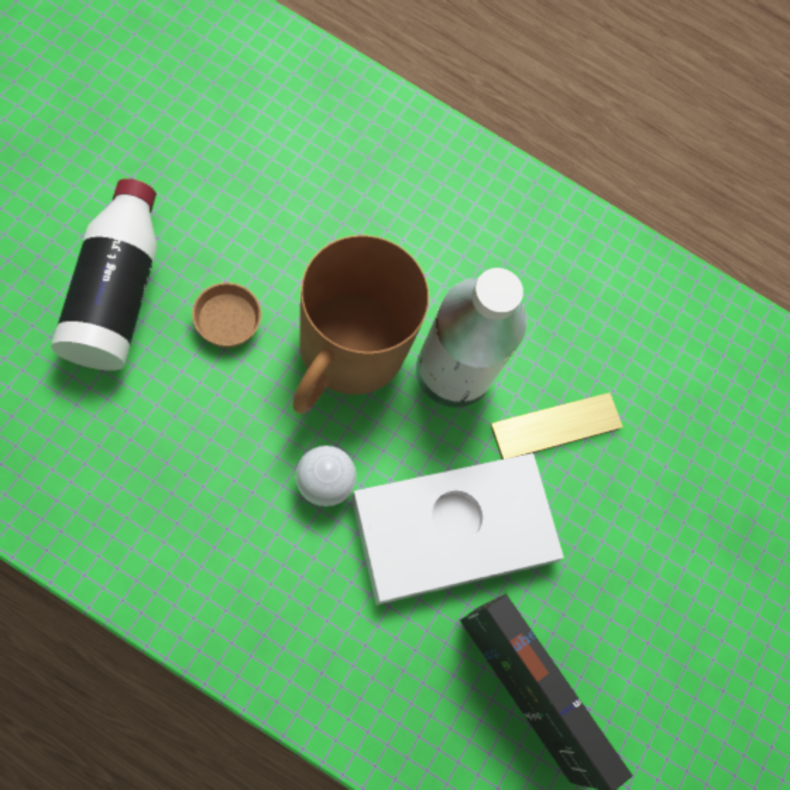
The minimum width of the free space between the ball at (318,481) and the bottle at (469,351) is 8.3 centimeters.
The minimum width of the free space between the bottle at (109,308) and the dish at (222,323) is 3.6 centimeters.
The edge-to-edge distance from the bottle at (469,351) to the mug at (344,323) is 0.7 centimeters.
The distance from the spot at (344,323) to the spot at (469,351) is 14.2 centimeters.
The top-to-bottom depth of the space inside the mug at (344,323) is 9.3 centimeters.
